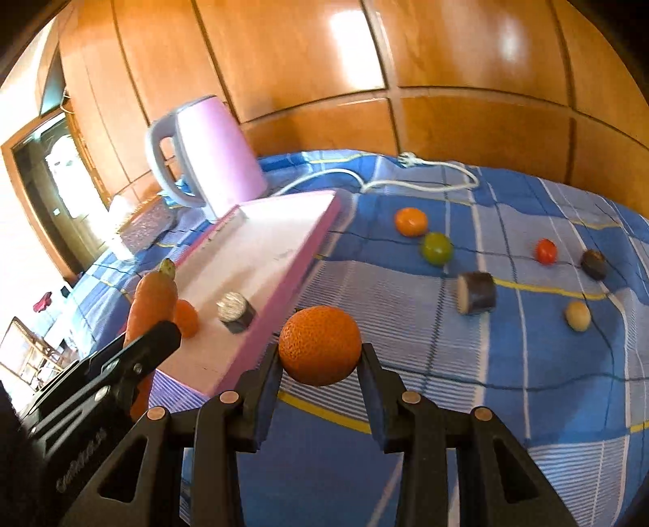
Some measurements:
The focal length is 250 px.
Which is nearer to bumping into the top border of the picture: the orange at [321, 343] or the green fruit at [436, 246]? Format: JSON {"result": "the green fruit"}
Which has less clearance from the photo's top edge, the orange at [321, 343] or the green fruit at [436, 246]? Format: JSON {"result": "the green fruit"}
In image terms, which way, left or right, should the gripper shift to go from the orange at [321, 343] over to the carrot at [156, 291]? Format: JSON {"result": "left"}
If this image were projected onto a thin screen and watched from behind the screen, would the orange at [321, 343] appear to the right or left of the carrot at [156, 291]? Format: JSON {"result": "left"}
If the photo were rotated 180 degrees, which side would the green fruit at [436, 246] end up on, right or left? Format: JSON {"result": "left"}
